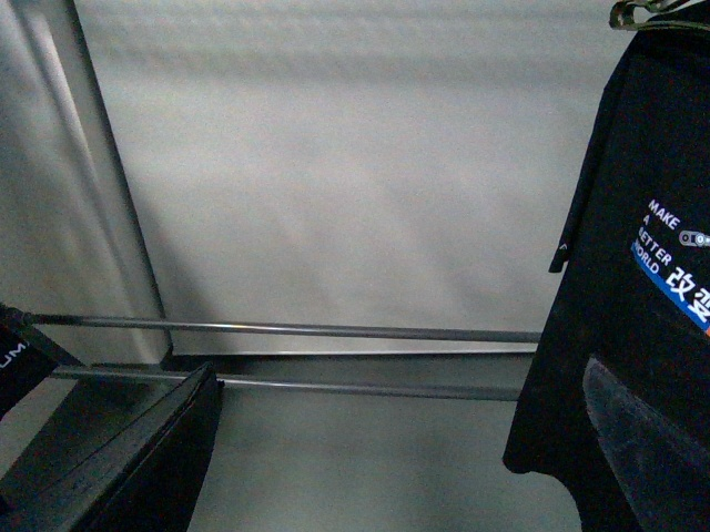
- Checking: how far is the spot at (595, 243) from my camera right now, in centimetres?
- About 60 cm
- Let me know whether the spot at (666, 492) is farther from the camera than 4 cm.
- Yes
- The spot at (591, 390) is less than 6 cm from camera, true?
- No
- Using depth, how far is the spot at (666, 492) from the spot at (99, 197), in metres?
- About 1.43 m
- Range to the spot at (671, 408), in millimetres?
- About 78 mm
